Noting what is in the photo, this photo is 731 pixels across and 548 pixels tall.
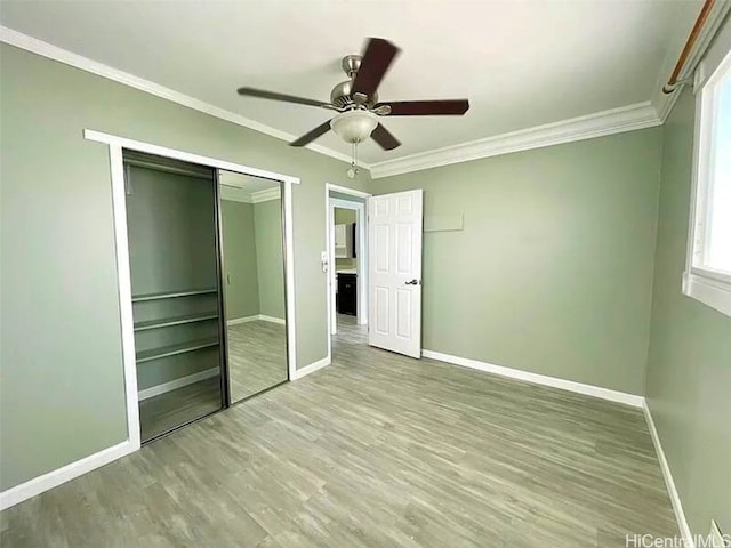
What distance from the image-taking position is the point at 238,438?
2285 millimetres

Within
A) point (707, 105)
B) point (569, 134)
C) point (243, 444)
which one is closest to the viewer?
point (707, 105)

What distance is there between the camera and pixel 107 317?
201cm

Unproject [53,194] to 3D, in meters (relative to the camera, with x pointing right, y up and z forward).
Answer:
(-1.80, 0.46, 1.77)

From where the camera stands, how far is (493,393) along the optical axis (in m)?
2.97

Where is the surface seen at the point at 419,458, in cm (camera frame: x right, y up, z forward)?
(36, -123, 204)

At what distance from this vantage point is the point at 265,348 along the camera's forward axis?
11.5ft

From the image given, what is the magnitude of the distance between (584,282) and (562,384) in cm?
102

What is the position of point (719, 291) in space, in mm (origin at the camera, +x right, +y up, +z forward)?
(1412, -71, 1229)

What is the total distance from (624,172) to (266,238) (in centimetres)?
334

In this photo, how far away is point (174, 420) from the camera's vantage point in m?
2.52

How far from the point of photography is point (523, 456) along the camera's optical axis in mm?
2059

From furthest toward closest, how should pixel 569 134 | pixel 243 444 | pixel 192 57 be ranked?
1. pixel 569 134
2. pixel 243 444
3. pixel 192 57

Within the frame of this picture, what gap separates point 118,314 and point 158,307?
103 cm

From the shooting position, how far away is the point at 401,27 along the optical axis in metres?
1.62

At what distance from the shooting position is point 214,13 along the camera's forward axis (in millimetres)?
1511

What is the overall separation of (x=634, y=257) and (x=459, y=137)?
1.92 meters

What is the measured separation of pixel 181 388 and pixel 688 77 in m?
4.54

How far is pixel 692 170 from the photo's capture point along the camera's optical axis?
1626 millimetres

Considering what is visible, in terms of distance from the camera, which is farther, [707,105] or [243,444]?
[243,444]

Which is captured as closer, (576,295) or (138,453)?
(138,453)

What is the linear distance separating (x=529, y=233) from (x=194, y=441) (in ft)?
11.4

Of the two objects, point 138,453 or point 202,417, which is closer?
point 138,453
